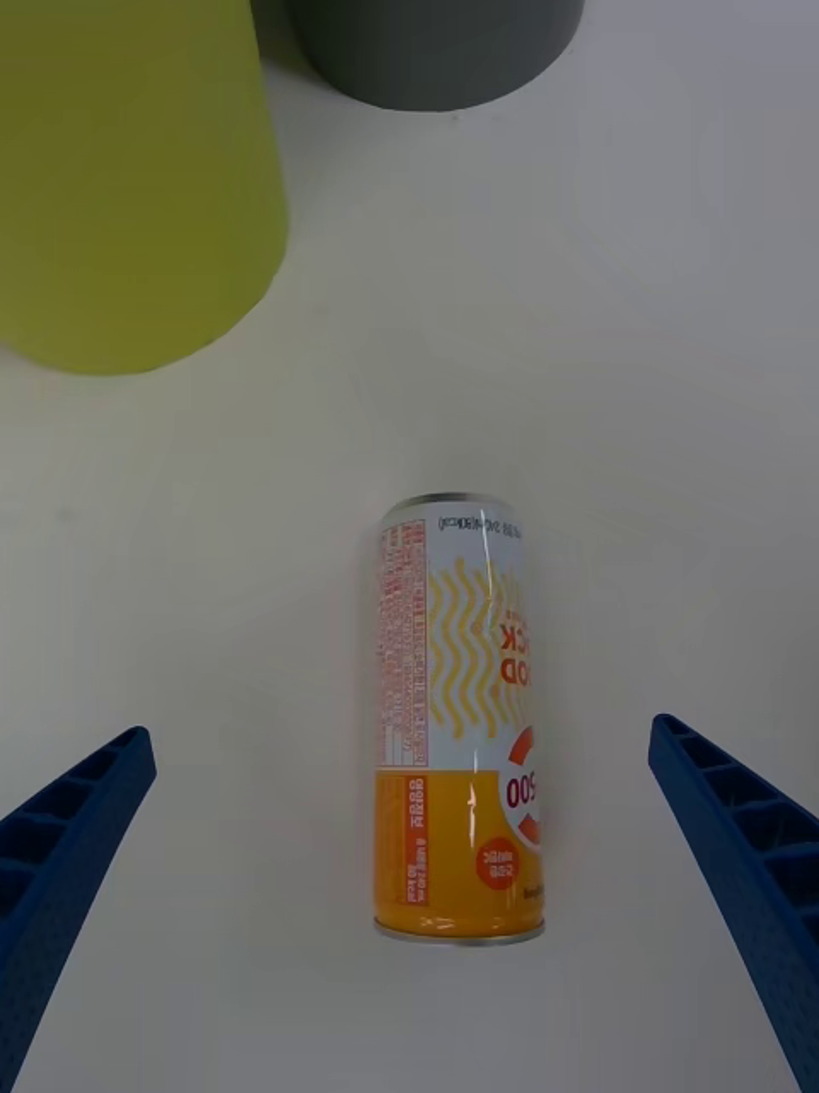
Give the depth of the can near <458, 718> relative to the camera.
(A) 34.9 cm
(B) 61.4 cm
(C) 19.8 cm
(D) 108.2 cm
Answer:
C
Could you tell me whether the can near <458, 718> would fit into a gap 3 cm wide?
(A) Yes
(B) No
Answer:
B
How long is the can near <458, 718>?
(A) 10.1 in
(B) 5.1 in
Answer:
B
